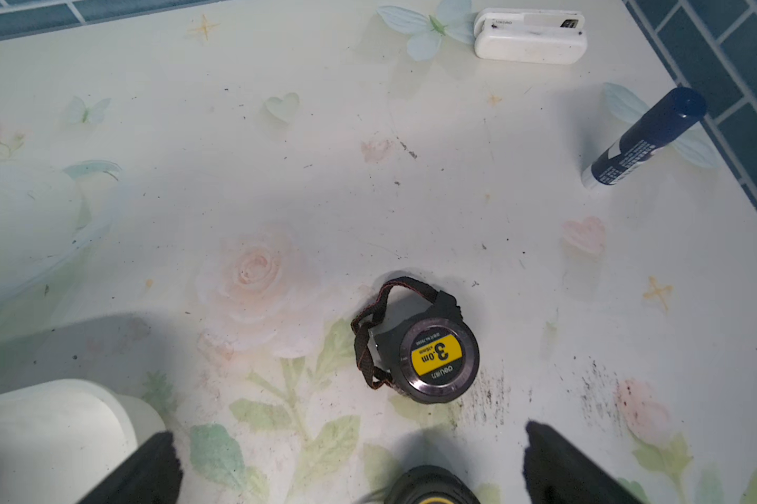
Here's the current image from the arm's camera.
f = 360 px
### Under 14 inches from my fingertips to the black tape measure located at x=427, y=350? (yes/no)
Yes

